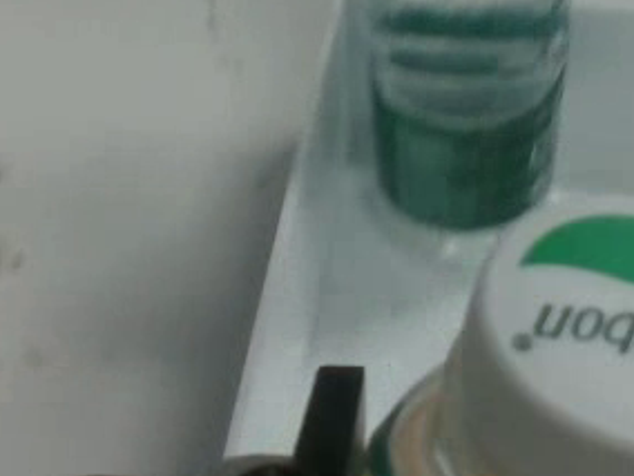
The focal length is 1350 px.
The spot at pixel (x=525, y=401) lies at roughly 0.137m from the camera.
Of the spot at pixel (x=128, y=280) and the spot at pixel (x=510, y=316), the lower depth value goes to the spot at pixel (x=510, y=316).
The spot at pixel (x=271, y=177) lies at roughly 0.502m from the camera.
